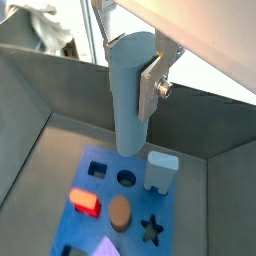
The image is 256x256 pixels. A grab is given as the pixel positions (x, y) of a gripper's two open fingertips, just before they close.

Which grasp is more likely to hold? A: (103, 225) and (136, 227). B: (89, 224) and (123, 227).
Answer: A

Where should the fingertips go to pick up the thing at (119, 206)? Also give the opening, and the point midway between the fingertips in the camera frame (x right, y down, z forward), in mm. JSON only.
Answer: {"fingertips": [[104, 219], [135, 212]], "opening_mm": 62, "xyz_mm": [-9, 131, 309]}

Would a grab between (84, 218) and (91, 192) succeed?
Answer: Yes

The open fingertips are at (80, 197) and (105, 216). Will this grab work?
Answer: No

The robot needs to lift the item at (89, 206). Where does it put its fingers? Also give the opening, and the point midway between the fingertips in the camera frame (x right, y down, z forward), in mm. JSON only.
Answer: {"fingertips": [[82, 218], [90, 190]], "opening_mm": 43, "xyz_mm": [-79, 117, 318]}

